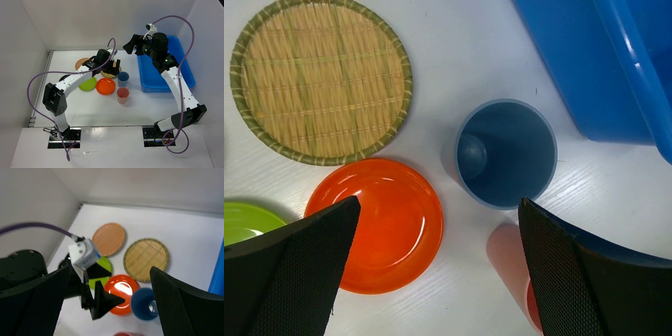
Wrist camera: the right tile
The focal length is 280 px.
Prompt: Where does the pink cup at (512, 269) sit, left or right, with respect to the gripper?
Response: Right.

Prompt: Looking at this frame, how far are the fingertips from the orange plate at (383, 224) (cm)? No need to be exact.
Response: 18 centimetres.

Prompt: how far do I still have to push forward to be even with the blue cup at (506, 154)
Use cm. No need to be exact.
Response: 12 centimetres.

